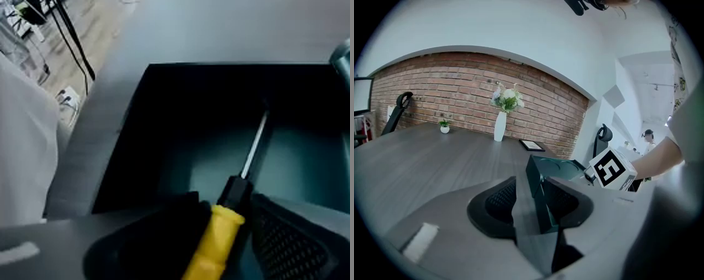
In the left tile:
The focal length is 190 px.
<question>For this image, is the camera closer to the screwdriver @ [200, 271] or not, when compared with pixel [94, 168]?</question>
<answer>Yes.</answer>
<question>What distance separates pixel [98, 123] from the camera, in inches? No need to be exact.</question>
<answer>~7 inches.</answer>
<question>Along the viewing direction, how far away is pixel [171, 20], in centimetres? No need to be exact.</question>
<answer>~25 centimetres.</answer>
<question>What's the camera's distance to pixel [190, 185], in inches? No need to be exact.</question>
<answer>~5 inches.</answer>
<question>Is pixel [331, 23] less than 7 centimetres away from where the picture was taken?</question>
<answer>No.</answer>
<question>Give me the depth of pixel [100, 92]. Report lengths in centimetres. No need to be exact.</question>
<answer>~20 centimetres.</answer>
